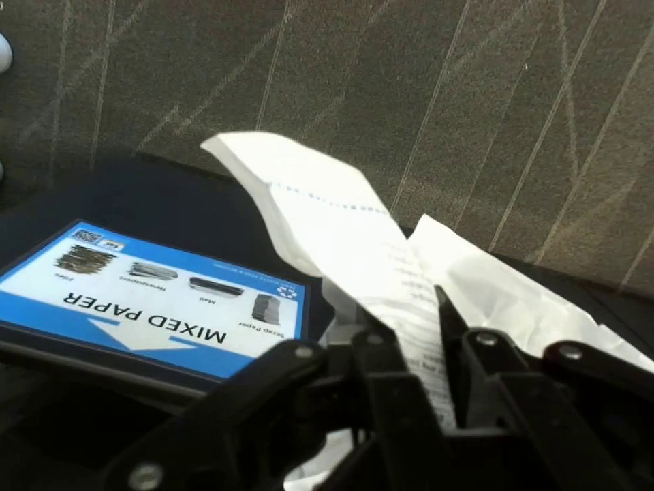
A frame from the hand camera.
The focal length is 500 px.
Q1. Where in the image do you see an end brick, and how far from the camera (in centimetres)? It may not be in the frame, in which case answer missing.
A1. missing

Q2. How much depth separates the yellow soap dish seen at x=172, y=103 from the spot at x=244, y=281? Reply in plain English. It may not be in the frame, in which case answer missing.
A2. missing

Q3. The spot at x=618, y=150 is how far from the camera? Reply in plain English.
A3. 99.7 cm.

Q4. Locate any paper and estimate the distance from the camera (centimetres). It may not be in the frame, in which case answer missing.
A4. x=344, y=211, 16.1 cm

